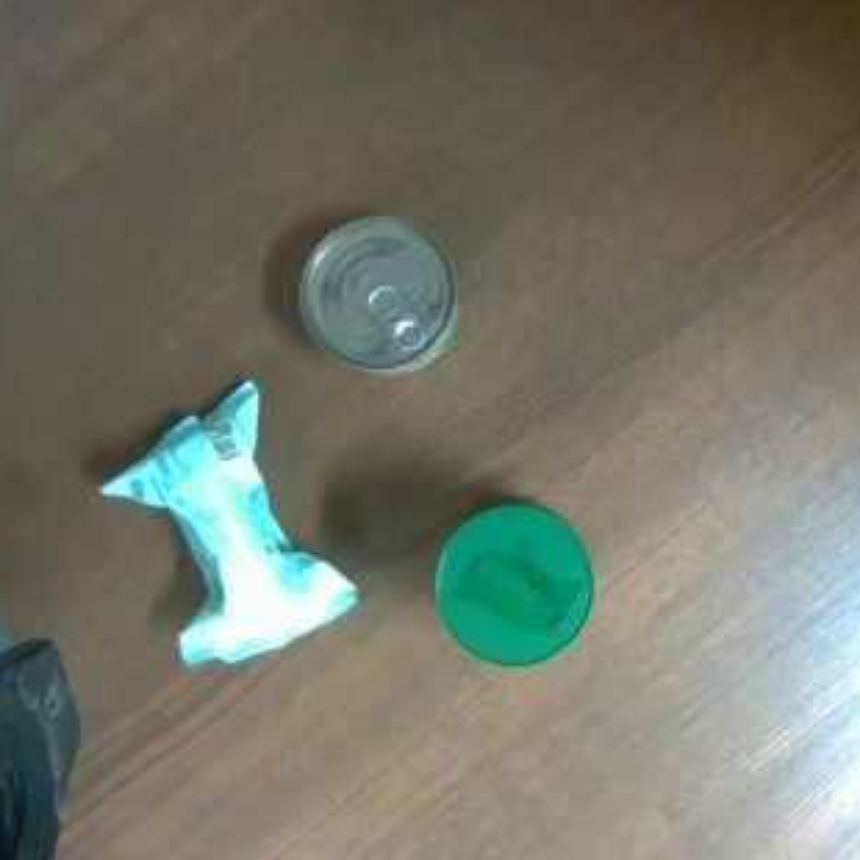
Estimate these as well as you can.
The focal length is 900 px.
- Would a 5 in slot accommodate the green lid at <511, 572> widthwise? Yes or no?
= Yes
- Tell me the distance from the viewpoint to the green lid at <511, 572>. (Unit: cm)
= 37.1
